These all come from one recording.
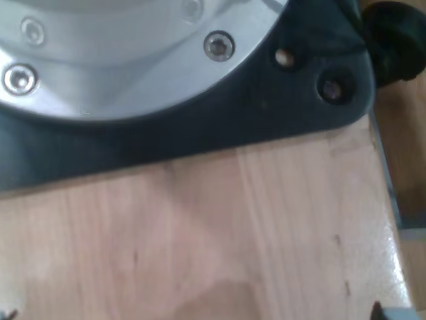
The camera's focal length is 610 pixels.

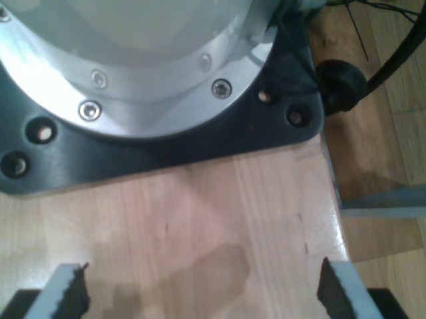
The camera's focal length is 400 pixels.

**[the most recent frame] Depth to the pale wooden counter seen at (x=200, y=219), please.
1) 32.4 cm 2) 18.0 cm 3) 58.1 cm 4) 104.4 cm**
2) 18.0 cm

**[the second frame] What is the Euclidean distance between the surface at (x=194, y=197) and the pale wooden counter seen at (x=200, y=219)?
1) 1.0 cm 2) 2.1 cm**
1) 1.0 cm

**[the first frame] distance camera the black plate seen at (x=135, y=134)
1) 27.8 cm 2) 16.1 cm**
2) 16.1 cm

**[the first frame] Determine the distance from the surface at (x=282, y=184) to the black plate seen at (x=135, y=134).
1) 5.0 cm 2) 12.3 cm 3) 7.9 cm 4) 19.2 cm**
1) 5.0 cm

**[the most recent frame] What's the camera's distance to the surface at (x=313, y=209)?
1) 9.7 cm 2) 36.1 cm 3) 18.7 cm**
3) 18.7 cm

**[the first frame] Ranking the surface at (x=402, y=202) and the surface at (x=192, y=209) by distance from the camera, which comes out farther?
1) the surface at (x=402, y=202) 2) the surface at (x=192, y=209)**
1) the surface at (x=402, y=202)

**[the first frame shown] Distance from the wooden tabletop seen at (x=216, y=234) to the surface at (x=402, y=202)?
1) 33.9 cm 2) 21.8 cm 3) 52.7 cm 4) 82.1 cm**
4) 82.1 cm

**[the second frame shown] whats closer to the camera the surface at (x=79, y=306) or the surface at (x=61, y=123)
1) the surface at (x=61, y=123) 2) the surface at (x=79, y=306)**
2) the surface at (x=79, y=306)

